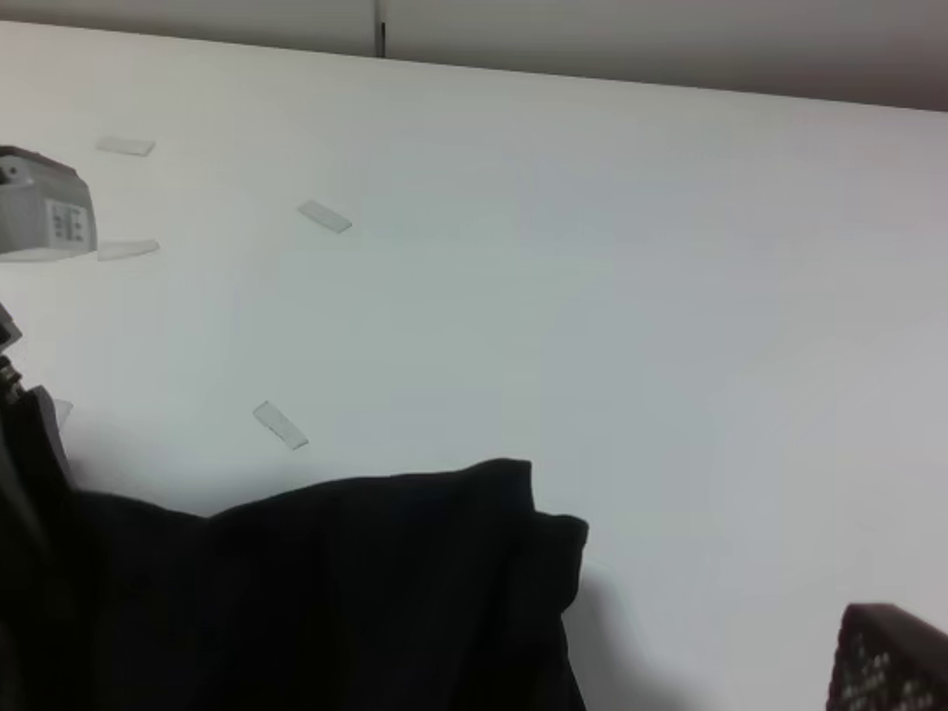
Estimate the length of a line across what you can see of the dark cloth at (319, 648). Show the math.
Physical span ≈ 16.7 cm
Endpoints: (96, 648), (565, 648)
Span in the image = 565 − 96 = 469 px
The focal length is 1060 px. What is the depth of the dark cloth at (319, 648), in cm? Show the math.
Distance = focal length × physical span / span in the image = 1060 × 16.7 / 469 = 37.7 cm
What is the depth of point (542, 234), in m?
0.582
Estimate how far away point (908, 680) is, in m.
0.113
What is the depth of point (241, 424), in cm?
48.5
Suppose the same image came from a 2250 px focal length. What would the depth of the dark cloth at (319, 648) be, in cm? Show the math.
Distance = focal length × physical span / span in the image = 2250 × 16.7 / 469 = 80.1 cm
